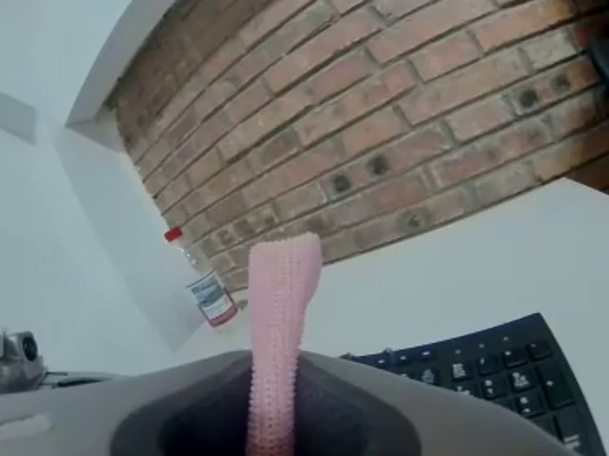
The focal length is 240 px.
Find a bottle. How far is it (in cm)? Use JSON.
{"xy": [210, 292], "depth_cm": 41.7}
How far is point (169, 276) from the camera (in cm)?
67.7
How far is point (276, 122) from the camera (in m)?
0.466
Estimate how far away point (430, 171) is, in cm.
38.0
